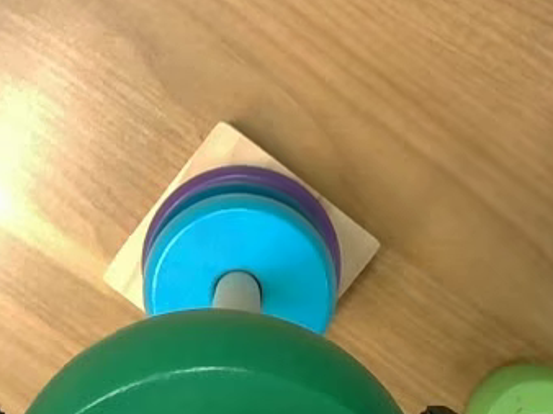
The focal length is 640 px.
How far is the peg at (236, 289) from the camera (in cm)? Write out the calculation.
Physical span ≈ 1.4 cm
Endpoints: (215, 287), (260, 293)
Span in pixels = sqrt((260 - 215)^2 + (293 - 287)^2) = 45 px
Depth = focal length * physical span / span in pixels = 640 * 1.4 / 45 = 19.9 cm
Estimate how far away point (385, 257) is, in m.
0.28
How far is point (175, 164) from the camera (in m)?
0.28
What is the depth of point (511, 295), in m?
0.28
